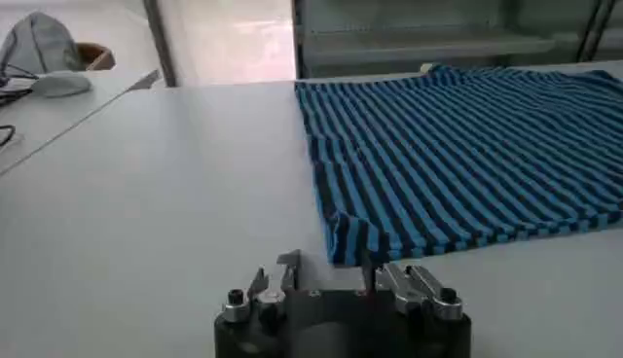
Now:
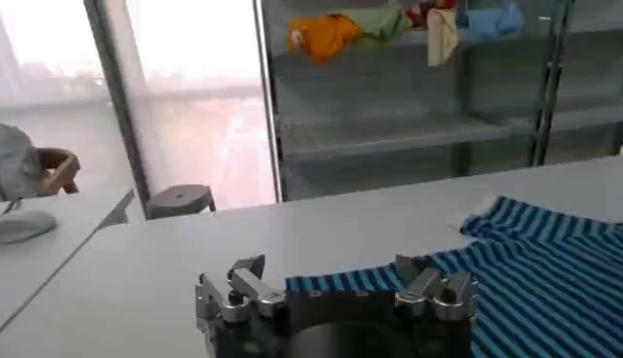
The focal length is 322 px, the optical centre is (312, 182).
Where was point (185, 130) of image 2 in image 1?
[213, 33]
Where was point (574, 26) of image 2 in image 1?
out of view
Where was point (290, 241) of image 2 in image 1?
[289, 104]
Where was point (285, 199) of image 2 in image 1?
hidden
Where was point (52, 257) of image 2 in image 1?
[87, 106]
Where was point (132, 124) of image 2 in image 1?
[163, 24]
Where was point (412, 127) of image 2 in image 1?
[445, 37]
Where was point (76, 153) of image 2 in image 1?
[112, 52]
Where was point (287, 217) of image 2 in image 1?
[292, 90]
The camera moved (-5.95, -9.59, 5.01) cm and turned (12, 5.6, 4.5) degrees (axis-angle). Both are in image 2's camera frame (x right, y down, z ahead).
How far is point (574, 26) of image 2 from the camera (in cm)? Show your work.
In image 1: out of view, so can't triangulate
Depth by eye ≈ 115.4 cm
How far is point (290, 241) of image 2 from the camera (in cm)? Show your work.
In image 1: (289, 104)
Lens distortion: small
With the camera's turn undone = (289, 104) rotated by (-12, -5.6, -4.5) degrees = (255, 176)
Disparity in y = 176 − 241 = -65 px
Pixels from centre = 176 − 182 = -6 px
Depth = (focal length × move down − pixels from centre × move ahead) ÷ disparity = (322 × (-9.59) − (-6) × 5.01) ÷ (-65) = (-3087.98 − (-30.06)) ÷ (-65) = -3057.92 ÷ (-65) = 47.0 cm
